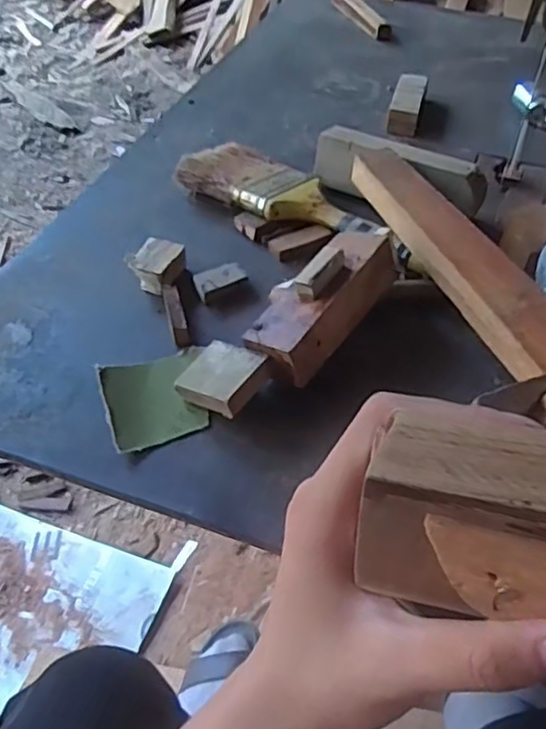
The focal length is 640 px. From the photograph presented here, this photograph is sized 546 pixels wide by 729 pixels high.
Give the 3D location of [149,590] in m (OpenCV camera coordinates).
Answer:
(-0.228, 0.418, 1.161)

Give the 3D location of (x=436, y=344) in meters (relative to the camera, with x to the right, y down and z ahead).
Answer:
(0.097, -0.011, 0.374)

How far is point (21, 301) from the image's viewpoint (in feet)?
1.357

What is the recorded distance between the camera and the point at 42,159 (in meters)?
2.510

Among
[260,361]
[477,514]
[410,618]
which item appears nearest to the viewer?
[477,514]

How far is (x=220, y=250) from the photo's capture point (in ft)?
1.472

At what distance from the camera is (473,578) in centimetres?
17.3

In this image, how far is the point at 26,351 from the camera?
1.262ft

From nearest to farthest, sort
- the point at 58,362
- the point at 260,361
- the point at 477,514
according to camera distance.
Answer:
the point at 477,514
the point at 260,361
the point at 58,362

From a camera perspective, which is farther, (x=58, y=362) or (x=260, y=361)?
(x=58, y=362)

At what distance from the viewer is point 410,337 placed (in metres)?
0.376

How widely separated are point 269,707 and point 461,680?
8.8 cm

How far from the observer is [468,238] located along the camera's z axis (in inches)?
15.09

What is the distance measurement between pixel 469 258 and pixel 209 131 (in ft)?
0.952

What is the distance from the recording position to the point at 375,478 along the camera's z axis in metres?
0.176

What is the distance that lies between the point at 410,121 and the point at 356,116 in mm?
59

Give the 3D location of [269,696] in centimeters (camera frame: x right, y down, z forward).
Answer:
(-0.1, 12.4, 23.2)

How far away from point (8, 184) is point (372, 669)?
2.459m

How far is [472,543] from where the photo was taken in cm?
17.2

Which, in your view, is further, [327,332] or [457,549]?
[327,332]

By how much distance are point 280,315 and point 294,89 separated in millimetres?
356

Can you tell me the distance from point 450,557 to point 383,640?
0.140ft

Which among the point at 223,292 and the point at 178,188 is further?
the point at 178,188
